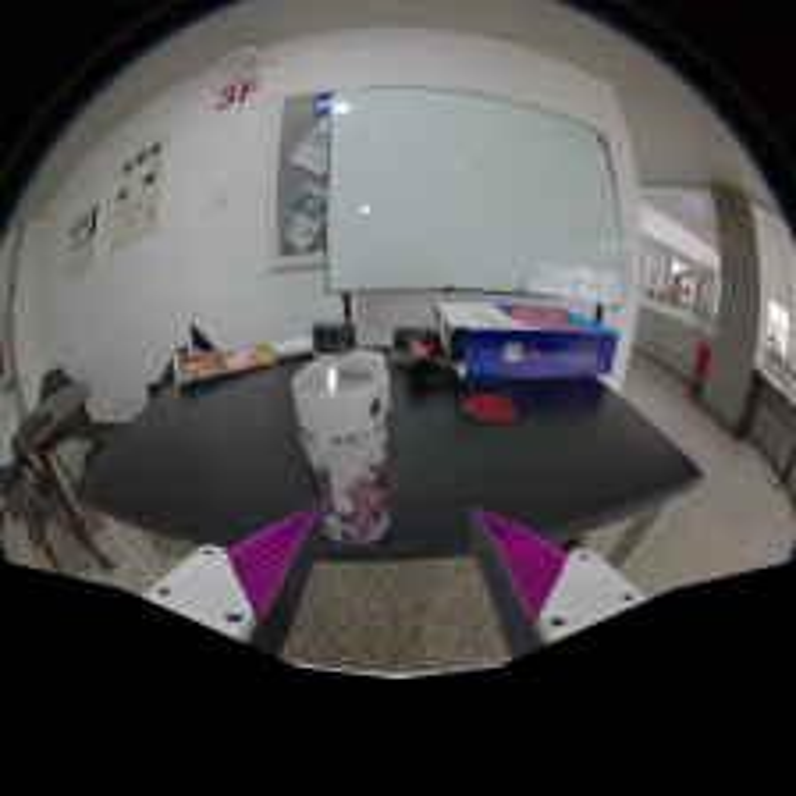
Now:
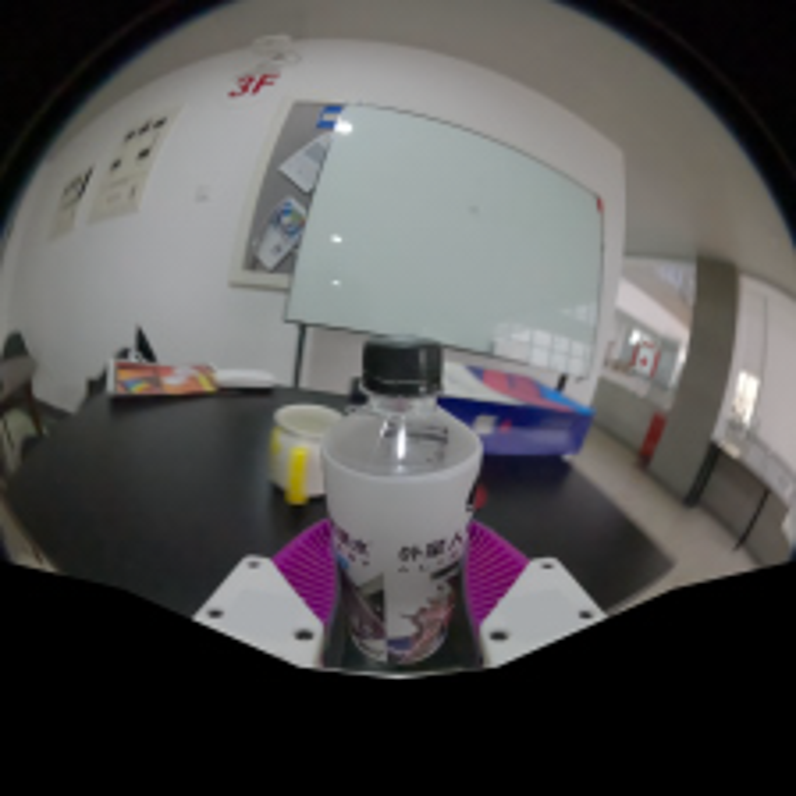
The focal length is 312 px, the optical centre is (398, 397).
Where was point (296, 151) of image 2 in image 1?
[301, 141]
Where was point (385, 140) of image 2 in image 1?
[381, 116]
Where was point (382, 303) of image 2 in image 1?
[413, 261]
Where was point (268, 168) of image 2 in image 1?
[279, 162]
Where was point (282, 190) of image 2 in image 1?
[298, 178]
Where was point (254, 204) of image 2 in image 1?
[275, 196]
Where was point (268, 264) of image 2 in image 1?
[302, 246]
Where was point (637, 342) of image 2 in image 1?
[678, 272]
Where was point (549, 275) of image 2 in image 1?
[565, 211]
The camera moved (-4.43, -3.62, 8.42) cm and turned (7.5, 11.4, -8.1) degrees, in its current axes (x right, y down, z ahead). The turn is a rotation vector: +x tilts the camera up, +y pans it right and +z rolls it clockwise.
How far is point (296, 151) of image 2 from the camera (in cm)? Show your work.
Match in image 1: (301, 141)
Lens distortion: too large to triangulate
Depth ≈ 102.3 cm
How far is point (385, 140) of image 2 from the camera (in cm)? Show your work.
Match in image 1: (381, 116)
Lens distortion: too large to triangulate
Depth ≈ 81.8 cm
